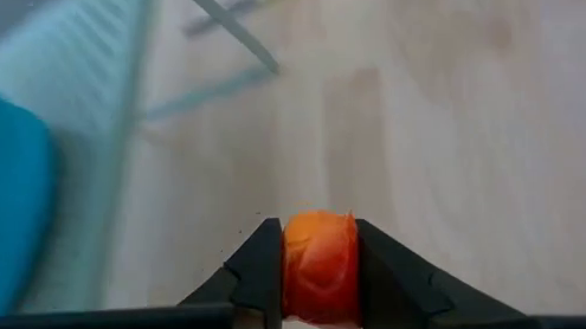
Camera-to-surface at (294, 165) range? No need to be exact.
about 0.32 meters
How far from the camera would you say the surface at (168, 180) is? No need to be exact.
about 0.39 meters
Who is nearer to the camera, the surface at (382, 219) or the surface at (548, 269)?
the surface at (548, 269)
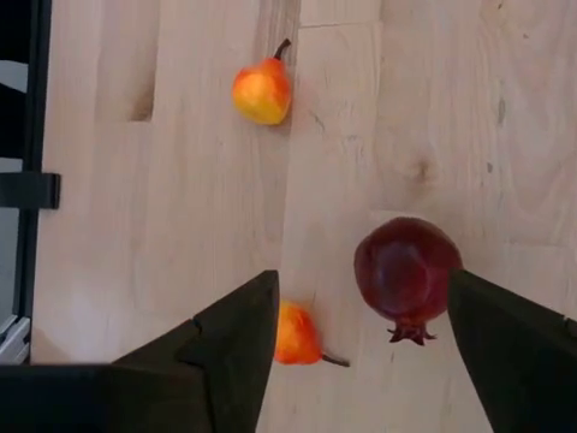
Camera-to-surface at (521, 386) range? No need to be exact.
about 0.07 meters
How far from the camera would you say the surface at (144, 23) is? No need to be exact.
about 0.26 meters
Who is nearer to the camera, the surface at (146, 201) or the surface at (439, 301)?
the surface at (439, 301)
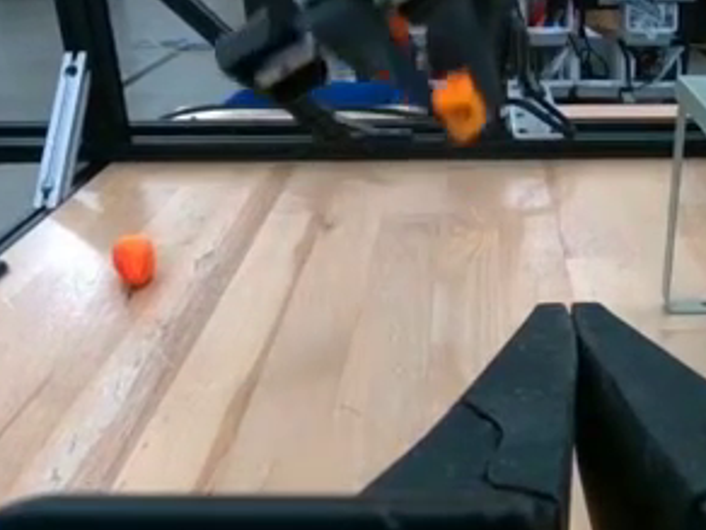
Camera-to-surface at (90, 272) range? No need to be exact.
about 0.59 meters
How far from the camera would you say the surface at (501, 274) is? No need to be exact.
about 0.54 meters
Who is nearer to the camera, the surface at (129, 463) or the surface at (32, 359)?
the surface at (129, 463)
